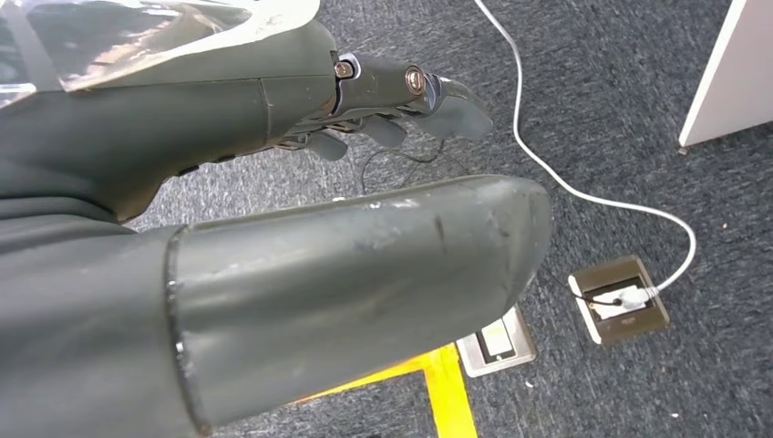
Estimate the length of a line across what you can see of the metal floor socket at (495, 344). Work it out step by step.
Real size ≈ 12.0 cm
Edge pixels: (461, 358), (528, 331)
Apparent size = √((528 − 461)² + (358 − 331)²) = 72 px
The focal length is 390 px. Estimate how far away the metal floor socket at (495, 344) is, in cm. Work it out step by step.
Distance from the camera = focal length × real size / apparent size = 390 × 12.0 / 72 = 65.0 cm
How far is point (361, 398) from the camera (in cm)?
68.6
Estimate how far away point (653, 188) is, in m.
0.673
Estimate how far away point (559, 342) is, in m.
0.637
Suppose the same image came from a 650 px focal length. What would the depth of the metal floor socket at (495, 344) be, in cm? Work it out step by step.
Distance from the camera = focal length × real size / apparent size = 650 × 12.0 / 72 = 108.3 cm
